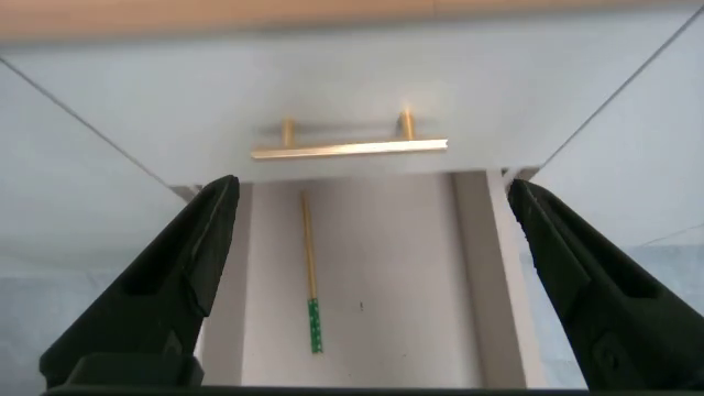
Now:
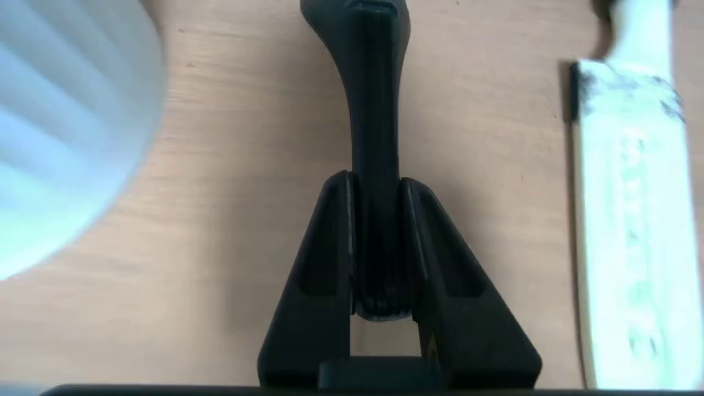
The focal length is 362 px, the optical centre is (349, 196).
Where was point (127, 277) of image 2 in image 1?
out of view
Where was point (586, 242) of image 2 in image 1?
out of view
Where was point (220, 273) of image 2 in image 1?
out of view
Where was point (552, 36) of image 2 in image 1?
out of view
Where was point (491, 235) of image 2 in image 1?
out of view
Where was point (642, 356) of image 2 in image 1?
out of view
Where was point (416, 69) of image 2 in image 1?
out of view
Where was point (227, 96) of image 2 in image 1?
out of view
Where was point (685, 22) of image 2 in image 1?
out of view
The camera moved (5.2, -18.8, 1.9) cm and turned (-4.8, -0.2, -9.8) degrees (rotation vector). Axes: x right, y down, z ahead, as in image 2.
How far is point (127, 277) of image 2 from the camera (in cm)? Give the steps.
In image 1: out of view, so can't triangulate
Depth ≈ 16.0 cm
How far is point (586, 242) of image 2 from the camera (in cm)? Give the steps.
In image 1: out of view, so can't triangulate
Depth ≈ 16.1 cm
